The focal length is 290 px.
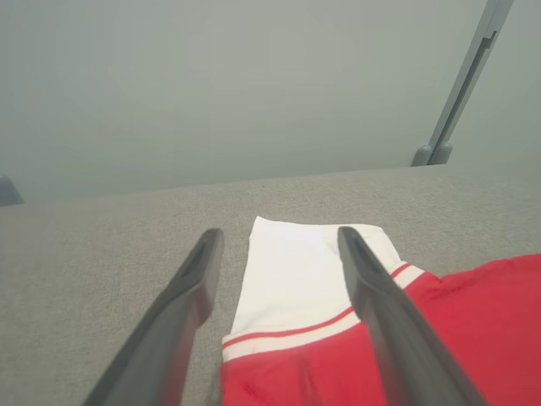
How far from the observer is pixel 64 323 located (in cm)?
19.6

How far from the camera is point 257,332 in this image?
181 millimetres

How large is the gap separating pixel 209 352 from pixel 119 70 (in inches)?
19.34

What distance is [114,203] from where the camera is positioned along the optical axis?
315mm

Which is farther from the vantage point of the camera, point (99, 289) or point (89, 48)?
point (89, 48)

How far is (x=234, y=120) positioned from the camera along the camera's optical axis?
0.590m

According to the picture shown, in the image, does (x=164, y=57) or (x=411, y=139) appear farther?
(x=411, y=139)

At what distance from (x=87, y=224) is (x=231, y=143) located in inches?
14.87

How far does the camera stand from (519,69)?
64.8cm

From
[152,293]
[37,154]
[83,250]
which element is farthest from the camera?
[37,154]

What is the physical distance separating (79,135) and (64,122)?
3.1 centimetres

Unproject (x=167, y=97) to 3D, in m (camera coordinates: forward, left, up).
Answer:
(0.537, 0.185, 0.190)

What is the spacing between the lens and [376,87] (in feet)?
1.992

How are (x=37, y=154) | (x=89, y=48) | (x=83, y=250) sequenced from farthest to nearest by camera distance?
(x=37, y=154), (x=89, y=48), (x=83, y=250)

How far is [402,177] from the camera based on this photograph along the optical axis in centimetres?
37.6

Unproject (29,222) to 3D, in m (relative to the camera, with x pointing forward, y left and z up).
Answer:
(0.287, 0.236, -0.019)

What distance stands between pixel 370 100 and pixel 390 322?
63.7 centimetres

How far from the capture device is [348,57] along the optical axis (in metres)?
0.557

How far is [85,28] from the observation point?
0.449 metres

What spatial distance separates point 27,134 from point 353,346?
635 mm

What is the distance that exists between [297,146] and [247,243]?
1.440 feet

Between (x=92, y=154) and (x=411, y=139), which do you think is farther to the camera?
(x=411, y=139)

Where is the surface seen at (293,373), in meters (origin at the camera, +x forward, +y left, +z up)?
(0.158, -0.013, -0.097)
